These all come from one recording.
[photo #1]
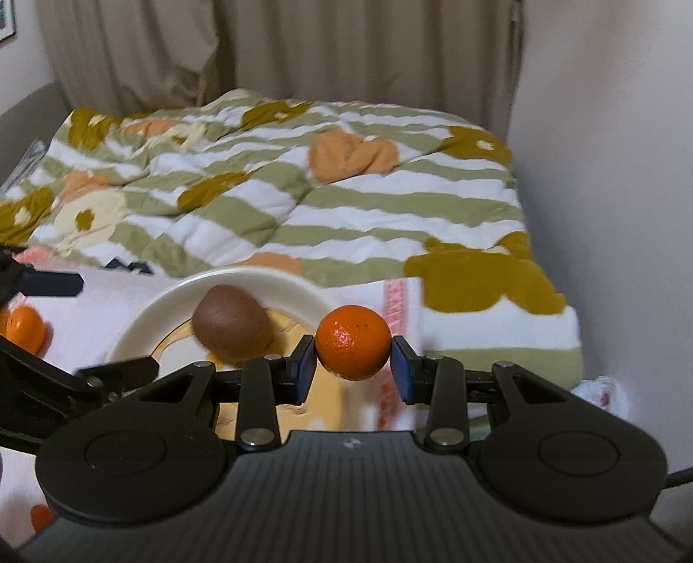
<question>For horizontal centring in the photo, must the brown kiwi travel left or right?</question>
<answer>right</answer>
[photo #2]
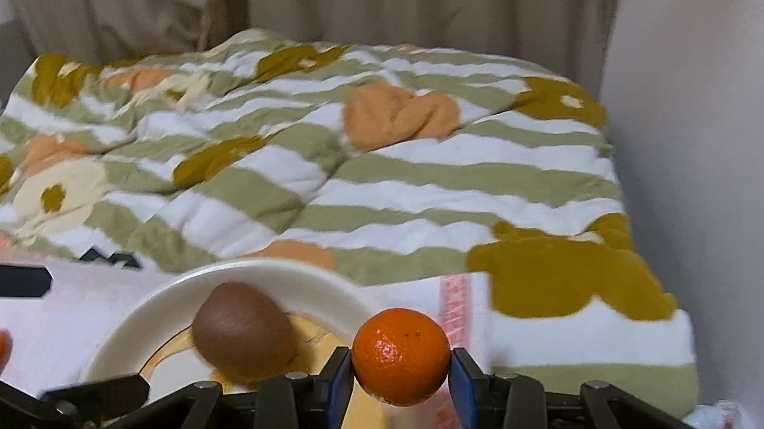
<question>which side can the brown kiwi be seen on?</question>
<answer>left</answer>
